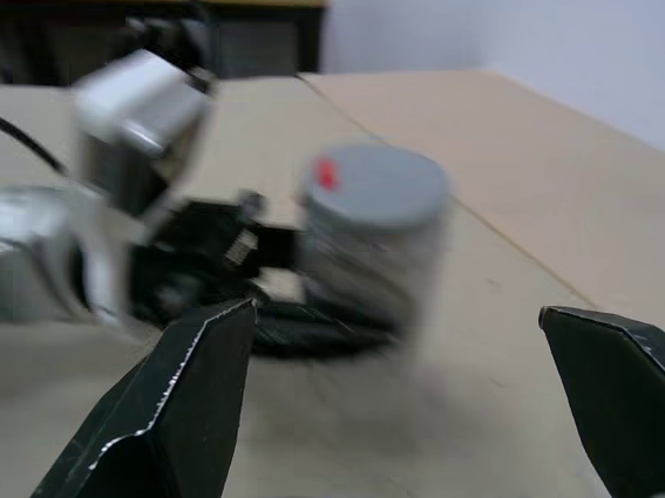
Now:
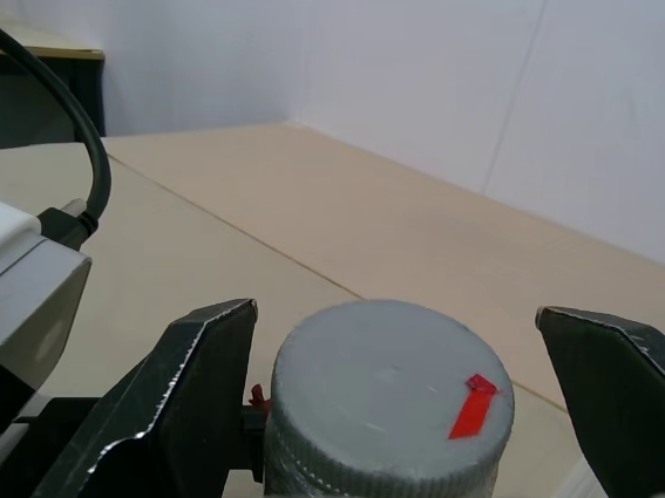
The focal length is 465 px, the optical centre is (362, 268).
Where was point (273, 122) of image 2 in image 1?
[470, 63]
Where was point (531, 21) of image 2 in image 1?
out of view
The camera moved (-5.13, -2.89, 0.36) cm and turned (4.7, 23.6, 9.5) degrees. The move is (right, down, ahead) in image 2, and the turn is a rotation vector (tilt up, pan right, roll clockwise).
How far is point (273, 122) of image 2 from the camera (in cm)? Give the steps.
Same point in image 1: (470, 63)
Lens distortion: small
With the camera's turn undone = (470, 63) rotated by (-4.7, -23.6, -9.5) degrees = (245, 108)
Disparity in x = 245 - 273 = -28 px
Pixels from centre = 245 - 362 = -117 px
Depth = (focal length · move right - pixels from centre · move ahead) / disparity = (465 · (-5.13) - (-117) · 0.36) / (-28) = (-2385.45 - (-42.12)) / (-28) = -2343.33 / (-28) = 83.7 cm
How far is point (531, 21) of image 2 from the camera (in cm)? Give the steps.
Same point in image 1: out of view, so can't triangulate
Depth ≈ 59.1 cm
